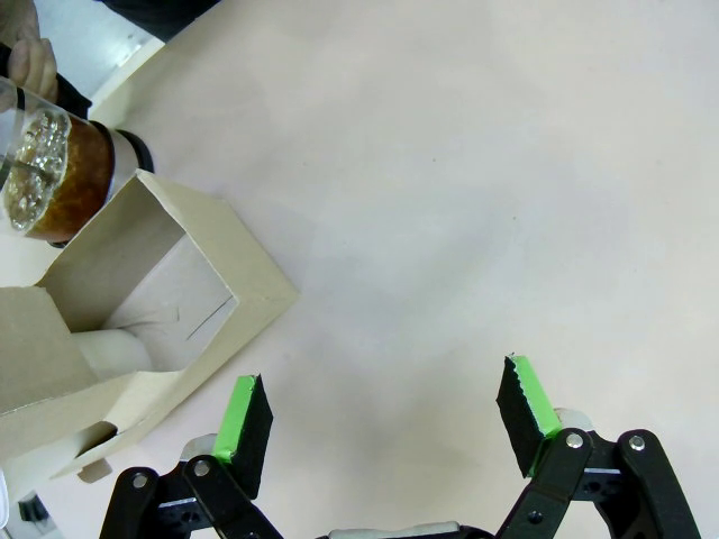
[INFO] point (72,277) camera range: 19.7 cm
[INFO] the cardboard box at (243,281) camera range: 18.6 cm
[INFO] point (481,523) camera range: 22.5 cm
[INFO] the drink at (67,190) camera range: 20.0 cm
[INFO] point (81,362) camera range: 16.4 cm
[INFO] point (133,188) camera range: 17.5 cm
